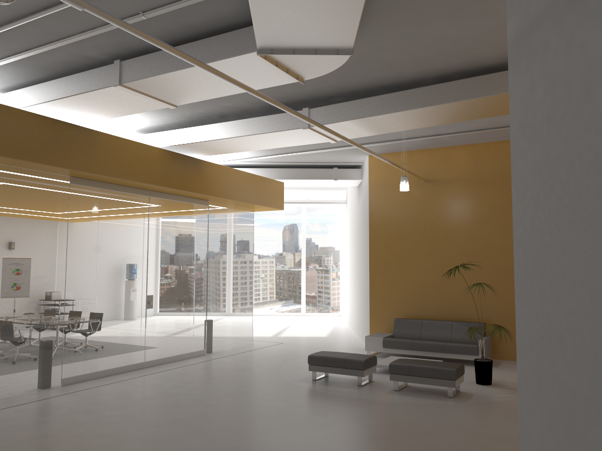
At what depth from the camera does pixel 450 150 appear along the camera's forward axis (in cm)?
1135

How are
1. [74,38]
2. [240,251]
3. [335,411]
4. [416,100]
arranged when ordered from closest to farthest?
[74,38] → [335,411] → [416,100] → [240,251]

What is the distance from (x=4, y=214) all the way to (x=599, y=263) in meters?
7.37

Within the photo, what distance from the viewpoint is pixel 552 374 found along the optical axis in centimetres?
343

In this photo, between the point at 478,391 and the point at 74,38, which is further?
the point at 478,391

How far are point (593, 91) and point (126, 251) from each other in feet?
26.2

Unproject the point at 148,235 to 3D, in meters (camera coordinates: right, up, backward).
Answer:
(-2.85, -0.19, -9.75)

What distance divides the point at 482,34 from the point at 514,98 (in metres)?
2.27

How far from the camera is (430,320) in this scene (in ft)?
35.9

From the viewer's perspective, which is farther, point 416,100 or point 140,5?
point 416,100

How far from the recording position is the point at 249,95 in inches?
318

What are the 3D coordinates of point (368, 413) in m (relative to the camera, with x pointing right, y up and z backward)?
(0.86, -2.39, -6.61)

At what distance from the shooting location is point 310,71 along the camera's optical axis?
6.04m

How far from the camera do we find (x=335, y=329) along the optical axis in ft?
51.2

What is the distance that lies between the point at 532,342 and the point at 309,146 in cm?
827

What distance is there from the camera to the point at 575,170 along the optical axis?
316 centimetres

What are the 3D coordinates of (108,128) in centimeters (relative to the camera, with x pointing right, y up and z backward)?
(-367, 186, -995)

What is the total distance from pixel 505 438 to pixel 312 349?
6.44m

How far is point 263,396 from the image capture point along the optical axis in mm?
7456

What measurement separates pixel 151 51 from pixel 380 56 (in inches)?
112

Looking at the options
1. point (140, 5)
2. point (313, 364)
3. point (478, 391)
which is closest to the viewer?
point (140, 5)

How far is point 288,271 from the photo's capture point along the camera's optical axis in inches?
791

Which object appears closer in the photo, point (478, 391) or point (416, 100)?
point (416, 100)
